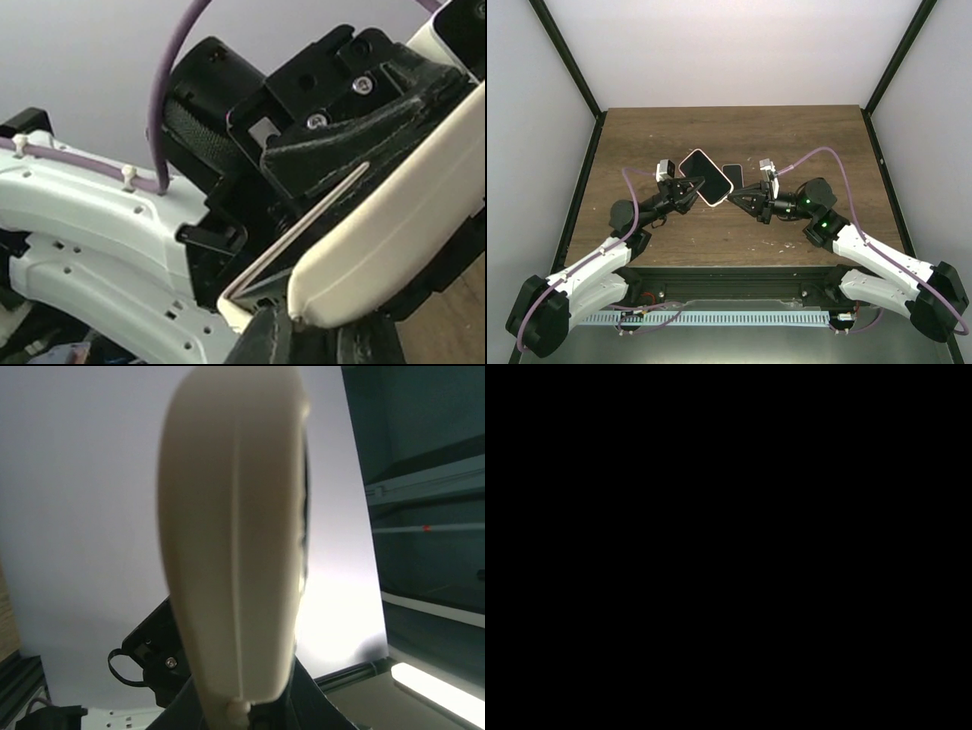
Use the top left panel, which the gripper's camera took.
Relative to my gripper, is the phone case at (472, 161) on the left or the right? right
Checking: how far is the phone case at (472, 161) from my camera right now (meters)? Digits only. 0.093
